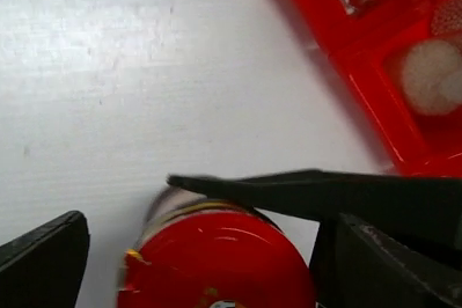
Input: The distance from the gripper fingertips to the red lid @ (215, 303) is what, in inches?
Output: 1.0 in.
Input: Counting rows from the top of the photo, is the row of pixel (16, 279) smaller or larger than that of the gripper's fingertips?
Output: Larger.
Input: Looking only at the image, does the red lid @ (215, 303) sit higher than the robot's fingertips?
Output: No.
